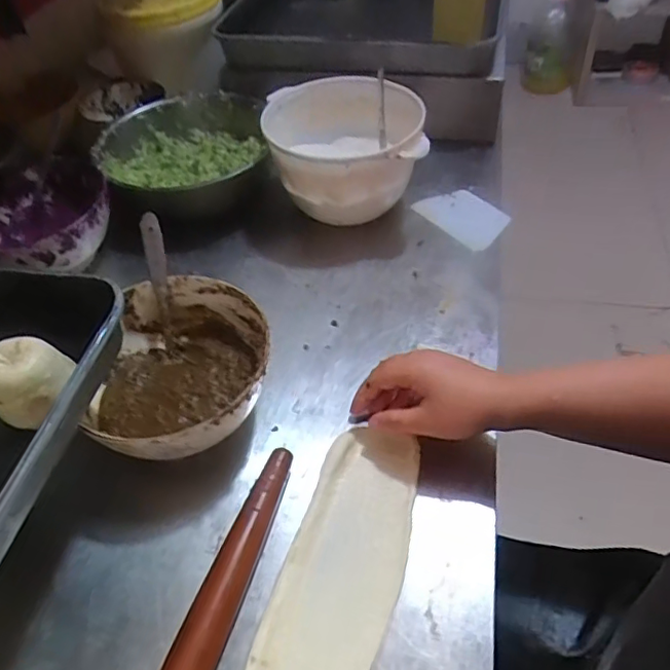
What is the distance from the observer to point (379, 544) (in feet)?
1.50

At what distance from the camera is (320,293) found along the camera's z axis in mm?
649

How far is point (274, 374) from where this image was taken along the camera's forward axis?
576mm

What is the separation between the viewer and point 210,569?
455mm

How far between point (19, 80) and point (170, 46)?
0.26 m

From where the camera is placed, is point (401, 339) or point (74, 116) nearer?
point (401, 339)

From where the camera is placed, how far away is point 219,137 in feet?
2.88

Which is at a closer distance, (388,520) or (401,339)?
(388,520)

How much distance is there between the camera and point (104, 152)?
77.5 cm

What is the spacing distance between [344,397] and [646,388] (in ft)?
0.84

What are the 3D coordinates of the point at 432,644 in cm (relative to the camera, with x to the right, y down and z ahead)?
(6.7, 21.5, 41.0)

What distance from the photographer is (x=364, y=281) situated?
65.5 cm

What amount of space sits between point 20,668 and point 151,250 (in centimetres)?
34.9

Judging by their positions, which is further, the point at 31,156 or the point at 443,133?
the point at 443,133

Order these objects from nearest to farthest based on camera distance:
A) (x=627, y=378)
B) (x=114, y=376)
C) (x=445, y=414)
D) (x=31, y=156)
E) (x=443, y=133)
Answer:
(x=627, y=378) → (x=445, y=414) → (x=114, y=376) → (x=31, y=156) → (x=443, y=133)

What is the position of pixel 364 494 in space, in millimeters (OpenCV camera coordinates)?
(24, 131, 484)

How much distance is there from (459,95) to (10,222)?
0.61 metres

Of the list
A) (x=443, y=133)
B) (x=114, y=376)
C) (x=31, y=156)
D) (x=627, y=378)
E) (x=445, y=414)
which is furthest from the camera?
(x=443, y=133)

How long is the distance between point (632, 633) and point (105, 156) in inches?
29.97

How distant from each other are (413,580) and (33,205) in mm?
638

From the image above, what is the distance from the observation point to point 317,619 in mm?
423

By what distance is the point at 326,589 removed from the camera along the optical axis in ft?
1.43

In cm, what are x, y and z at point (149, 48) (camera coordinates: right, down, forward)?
(-27.4, -42.2, 87.0)
